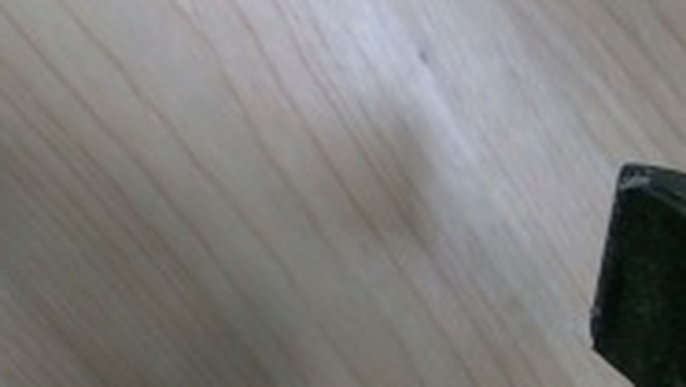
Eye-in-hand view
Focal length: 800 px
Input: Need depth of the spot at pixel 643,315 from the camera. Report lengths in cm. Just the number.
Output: 9.2
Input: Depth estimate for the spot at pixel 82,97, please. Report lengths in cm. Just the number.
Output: 10.5
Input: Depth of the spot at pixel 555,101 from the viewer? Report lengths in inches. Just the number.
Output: 5.0
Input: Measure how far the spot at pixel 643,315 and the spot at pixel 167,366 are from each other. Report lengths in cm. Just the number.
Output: 6.3
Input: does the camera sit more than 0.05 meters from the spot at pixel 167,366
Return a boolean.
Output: True
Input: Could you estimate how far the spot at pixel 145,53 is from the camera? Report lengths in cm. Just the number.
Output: 10.6
